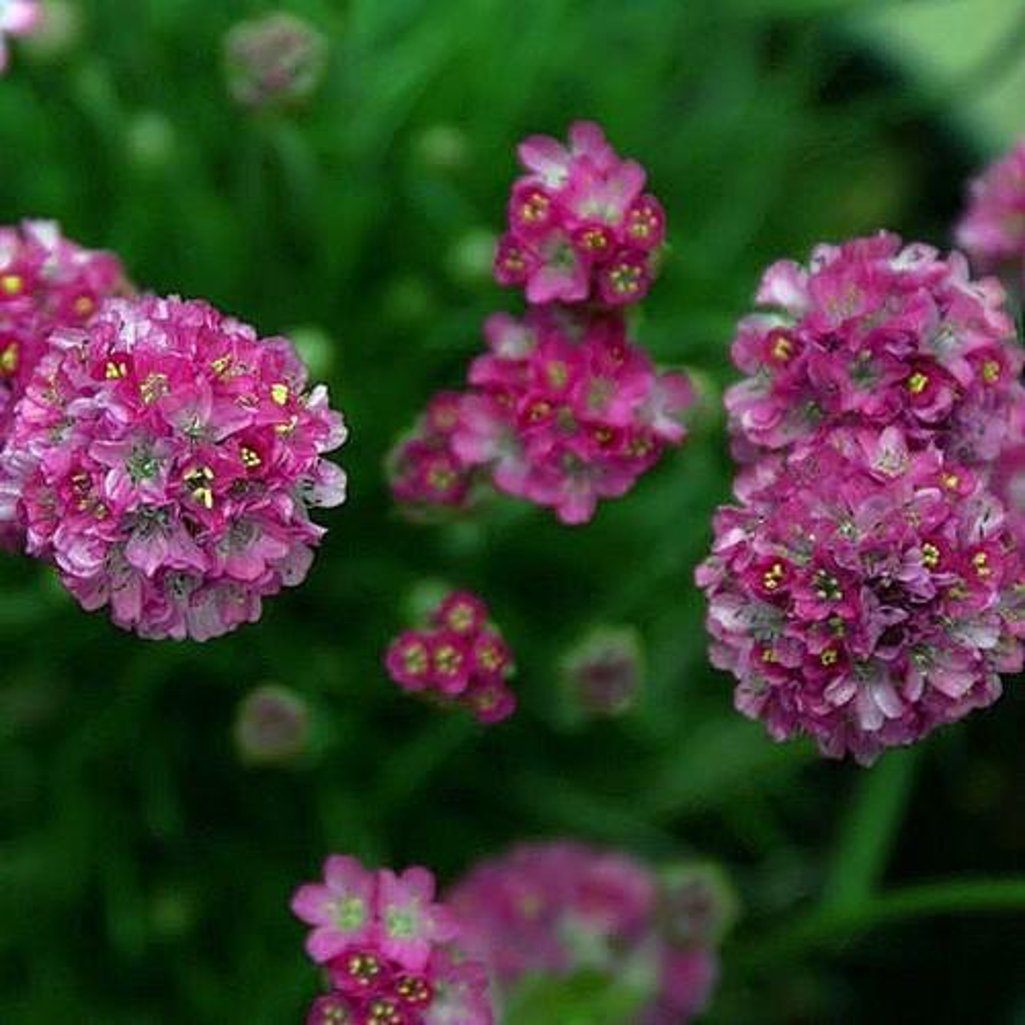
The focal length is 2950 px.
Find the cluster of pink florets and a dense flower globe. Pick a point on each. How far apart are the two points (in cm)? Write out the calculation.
Cluster of pink florets: at (558, 353), depth ≈ 21.9 cm
Dense flower globe: at (566, 411), depth ≈ 21.9 cm
Difference across the image ≈ 0.4 cm
Depth difference = 21.9 - 21.9 = 0.0 cm
Total distance = √(difference across the image² + depth difference²) = √(0.4² + 0.0²) = 0.4 cm
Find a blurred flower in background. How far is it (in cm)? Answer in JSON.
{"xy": [273, 60], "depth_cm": 25.1}
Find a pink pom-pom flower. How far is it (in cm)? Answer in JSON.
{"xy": [579, 224], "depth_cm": 21.4}
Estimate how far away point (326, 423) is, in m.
0.199
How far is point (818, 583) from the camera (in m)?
0.200
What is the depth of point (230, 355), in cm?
19.8
